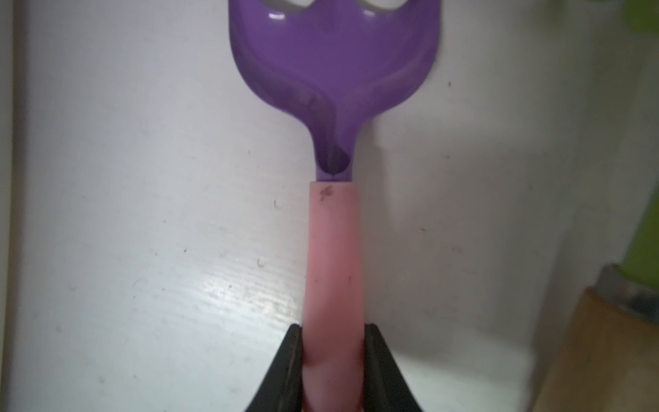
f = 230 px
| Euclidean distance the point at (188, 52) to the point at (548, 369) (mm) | 183 |
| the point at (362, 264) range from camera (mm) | 95 |
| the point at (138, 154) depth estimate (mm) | 95 |
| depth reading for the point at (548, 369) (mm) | 93 |
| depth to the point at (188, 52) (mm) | 87 |
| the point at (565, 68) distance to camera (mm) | 78 |
